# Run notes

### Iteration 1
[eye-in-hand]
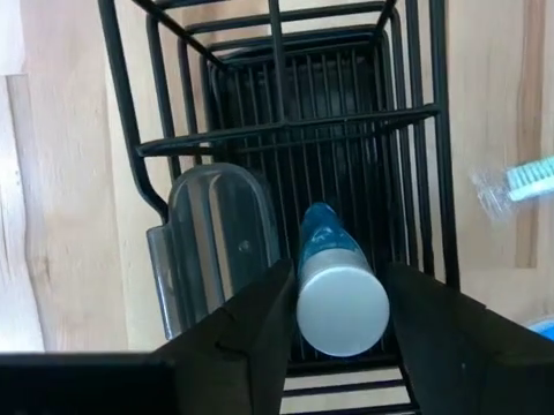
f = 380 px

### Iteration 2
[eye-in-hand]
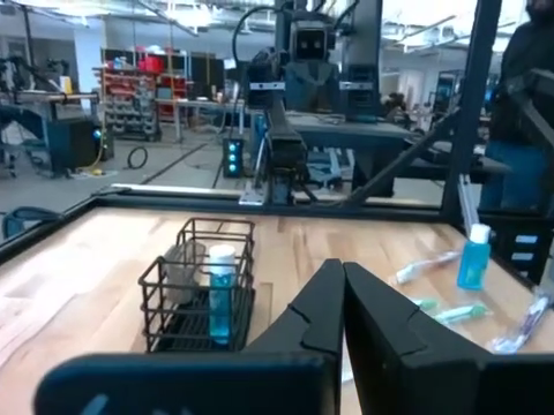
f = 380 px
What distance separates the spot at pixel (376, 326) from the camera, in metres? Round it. 0.07 m.
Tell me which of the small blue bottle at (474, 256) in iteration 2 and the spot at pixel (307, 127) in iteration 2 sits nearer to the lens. The small blue bottle at (474, 256) in iteration 2 is in front.
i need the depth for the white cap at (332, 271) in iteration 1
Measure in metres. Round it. Maybe 0.09 m.
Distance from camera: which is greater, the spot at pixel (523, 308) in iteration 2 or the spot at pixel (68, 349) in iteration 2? Probably the spot at pixel (523, 308) in iteration 2.
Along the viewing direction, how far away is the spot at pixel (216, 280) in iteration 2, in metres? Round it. The spot at pixel (216, 280) in iteration 2 sits about 0.36 m away.
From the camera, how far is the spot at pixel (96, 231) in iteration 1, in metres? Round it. Approximately 0.23 m.
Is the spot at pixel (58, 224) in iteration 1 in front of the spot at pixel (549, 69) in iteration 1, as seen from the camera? No.
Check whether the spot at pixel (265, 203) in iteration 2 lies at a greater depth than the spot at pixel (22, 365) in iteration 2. Yes.
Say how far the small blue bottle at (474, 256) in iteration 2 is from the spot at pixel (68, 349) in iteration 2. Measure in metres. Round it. About 0.51 m, straight-line.
